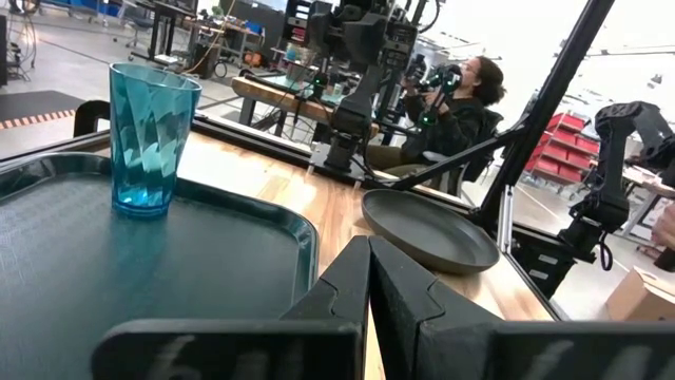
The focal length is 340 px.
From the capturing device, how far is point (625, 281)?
2946 millimetres

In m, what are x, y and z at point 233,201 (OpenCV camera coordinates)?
(-0.154, 0.012, 0.495)

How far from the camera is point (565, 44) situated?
696 millimetres

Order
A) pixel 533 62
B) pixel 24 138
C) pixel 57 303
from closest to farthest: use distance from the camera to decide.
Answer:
1. pixel 57 303
2. pixel 24 138
3. pixel 533 62

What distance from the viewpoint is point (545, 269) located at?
0.839 metres

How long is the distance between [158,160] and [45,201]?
0.128 m

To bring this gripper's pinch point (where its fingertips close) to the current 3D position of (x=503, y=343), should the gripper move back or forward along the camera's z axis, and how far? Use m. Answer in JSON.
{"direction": "back", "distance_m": 0.073}

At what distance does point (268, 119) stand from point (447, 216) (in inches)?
72.54

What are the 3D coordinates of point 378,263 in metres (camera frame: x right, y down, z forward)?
(0.010, 0.018, 0.085)

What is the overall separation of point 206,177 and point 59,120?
2.952 meters

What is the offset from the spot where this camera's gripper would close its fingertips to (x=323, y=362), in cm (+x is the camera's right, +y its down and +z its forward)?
(-1.2, -0.1, -7.4)

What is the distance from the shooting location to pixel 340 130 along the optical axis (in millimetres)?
732

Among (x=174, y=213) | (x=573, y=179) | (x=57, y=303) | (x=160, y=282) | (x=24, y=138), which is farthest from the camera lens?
(x=573, y=179)

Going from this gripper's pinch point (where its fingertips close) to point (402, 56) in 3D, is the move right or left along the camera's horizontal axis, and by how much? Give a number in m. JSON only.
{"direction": "right", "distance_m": 0.074}

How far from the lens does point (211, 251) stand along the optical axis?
1.290ft

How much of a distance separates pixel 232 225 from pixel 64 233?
0.179 m

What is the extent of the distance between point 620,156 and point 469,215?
0.365 m

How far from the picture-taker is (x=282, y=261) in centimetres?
42.2

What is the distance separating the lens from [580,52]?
68.4 cm

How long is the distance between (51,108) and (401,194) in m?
3.369

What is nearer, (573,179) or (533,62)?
(533,62)

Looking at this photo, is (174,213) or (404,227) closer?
(174,213)

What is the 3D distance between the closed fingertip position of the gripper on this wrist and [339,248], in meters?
0.395

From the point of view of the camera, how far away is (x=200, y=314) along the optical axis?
0.308 m

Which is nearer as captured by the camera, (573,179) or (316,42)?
(316,42)

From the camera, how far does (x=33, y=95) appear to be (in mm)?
2942

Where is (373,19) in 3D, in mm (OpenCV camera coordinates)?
(44, -222, 437)
